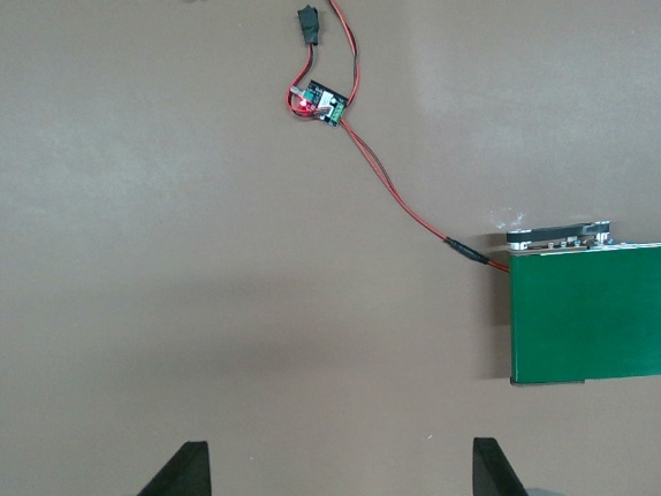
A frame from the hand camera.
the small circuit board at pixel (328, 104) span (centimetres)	5.0
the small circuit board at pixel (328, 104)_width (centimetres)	3.5
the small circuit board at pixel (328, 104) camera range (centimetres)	51.4
